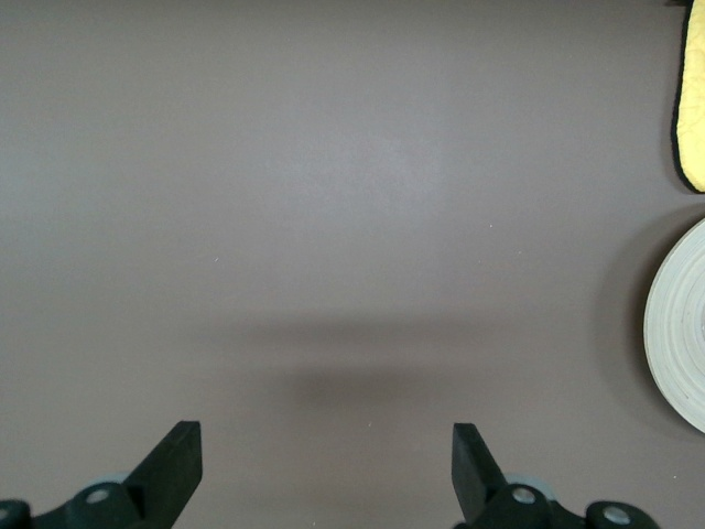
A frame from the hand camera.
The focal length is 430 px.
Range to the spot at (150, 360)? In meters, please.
Roughly 0.534 m.

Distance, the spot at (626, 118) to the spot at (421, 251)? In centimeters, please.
Roughly 28.5 cm.

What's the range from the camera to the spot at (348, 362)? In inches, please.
Roughly 20.8 in.

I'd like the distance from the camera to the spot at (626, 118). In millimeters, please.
Roughly 496 mm.

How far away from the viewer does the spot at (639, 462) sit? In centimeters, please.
Roughly 53.1 cm.

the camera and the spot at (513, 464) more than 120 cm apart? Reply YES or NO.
NO.

